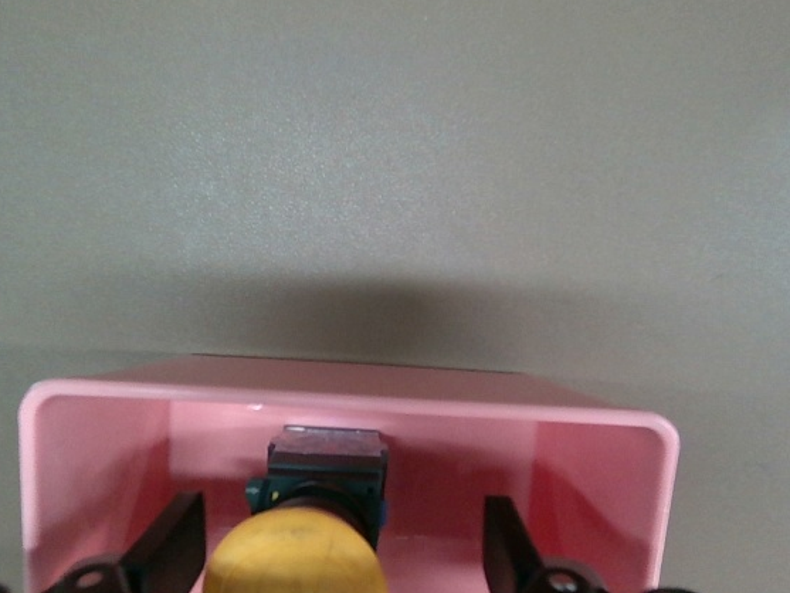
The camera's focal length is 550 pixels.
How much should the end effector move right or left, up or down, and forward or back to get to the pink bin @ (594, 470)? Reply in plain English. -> Measured from the fingertips in the gripper frame, the pink bin @ (594, 470) lies 7.0 centimetres to the right, 1.7 centimetres up and 0.9 centimetres back.
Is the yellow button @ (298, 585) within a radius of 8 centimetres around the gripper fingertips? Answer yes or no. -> yes
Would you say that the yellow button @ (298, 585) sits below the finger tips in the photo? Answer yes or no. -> Yes.
